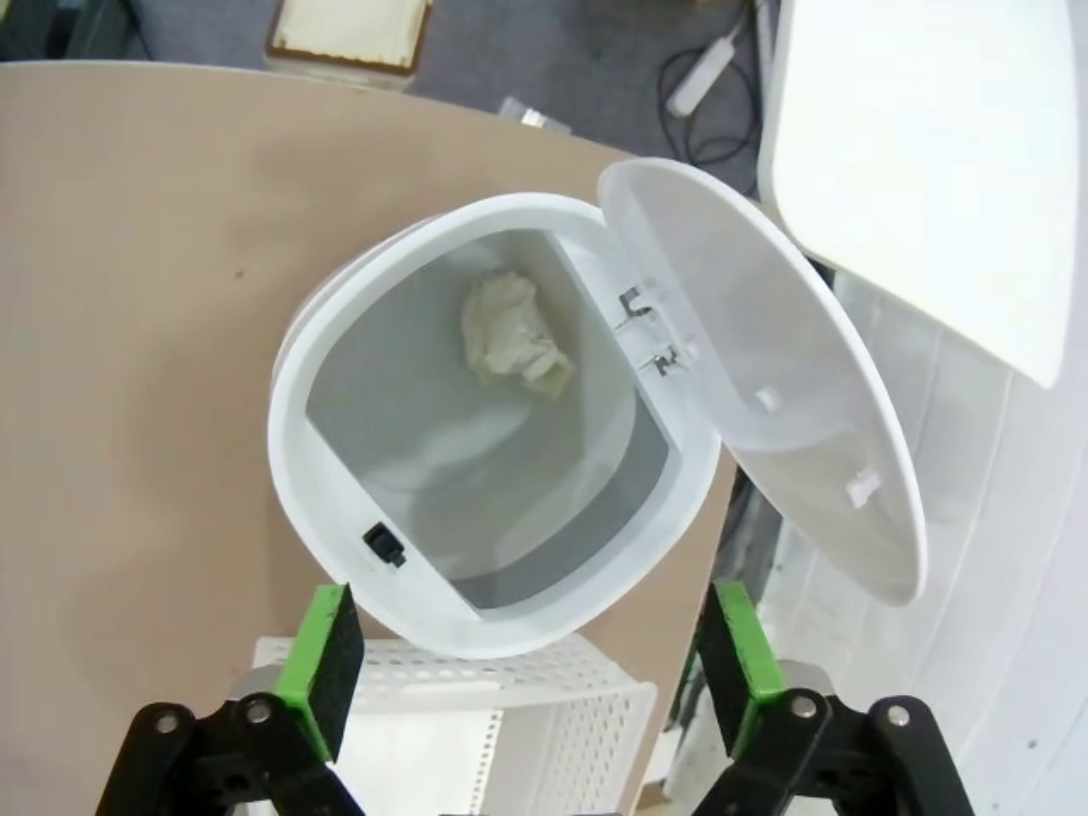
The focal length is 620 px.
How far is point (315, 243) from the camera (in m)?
0.262
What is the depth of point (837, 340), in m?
0.081
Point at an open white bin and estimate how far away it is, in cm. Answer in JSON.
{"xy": [308, 427], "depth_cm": 15.7}
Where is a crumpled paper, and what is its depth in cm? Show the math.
Location: (515, 332)
Edges: (480, 280), (533, 392)
Span in pixels = sqrt((533 - 480)**2 + (392 - 280)**2) = 124 px
Real span ~ 5.8 cm
Depth = focal length * real span / span in pixels = 620 * 5.8 / 124 = 29.0 cm
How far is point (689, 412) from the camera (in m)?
0.199
